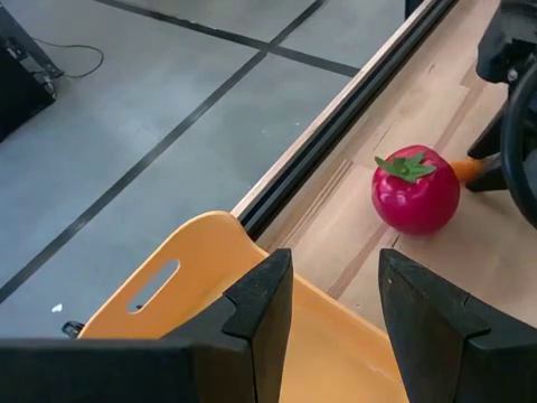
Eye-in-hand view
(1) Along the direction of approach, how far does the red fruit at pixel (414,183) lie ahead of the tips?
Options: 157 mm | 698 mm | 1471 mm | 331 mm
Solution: 157 mm
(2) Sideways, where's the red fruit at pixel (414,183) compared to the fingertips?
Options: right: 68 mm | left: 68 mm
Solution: right: 68 mm
